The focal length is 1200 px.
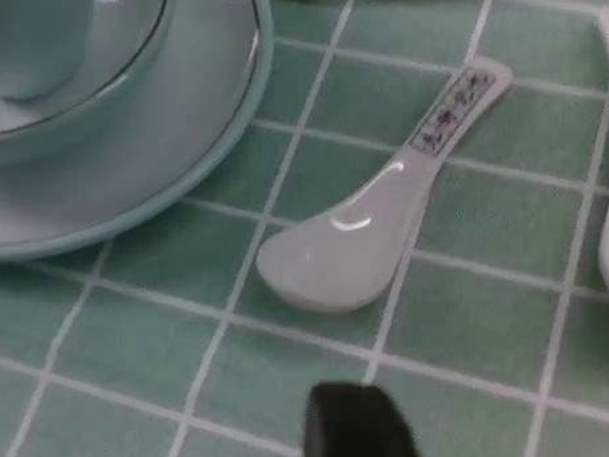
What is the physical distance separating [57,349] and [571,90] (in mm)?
197

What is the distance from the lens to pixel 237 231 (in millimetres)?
407

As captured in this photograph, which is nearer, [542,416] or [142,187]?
[542,416]

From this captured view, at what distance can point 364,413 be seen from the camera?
0.106 meters

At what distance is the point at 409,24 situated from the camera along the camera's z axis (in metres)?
0.453

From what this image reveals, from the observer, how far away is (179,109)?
1.384ft

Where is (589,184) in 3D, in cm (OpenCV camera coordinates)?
(9.1, -1.5, 41.1)

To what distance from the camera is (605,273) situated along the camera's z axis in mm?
379

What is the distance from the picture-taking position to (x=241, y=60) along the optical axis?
426 millimetres

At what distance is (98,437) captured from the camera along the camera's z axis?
1.209 feet

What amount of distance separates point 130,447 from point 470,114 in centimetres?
16.0

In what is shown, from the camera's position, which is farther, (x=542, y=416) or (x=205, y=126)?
(x=205, y=126)

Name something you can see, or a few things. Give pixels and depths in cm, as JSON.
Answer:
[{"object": "plate", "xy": [172, 117], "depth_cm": 42.0}, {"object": "shorter printed spoon", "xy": [385, 213], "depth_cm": 39.7}, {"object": "bowl", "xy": [119, 24], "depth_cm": 40.3}]

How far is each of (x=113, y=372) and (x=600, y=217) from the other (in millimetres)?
163

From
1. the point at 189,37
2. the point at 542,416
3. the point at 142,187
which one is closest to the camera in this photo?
the point at 542,416

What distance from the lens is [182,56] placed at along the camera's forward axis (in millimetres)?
437

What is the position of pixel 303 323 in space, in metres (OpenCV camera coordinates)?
(0.000, 0.030, 0.387)
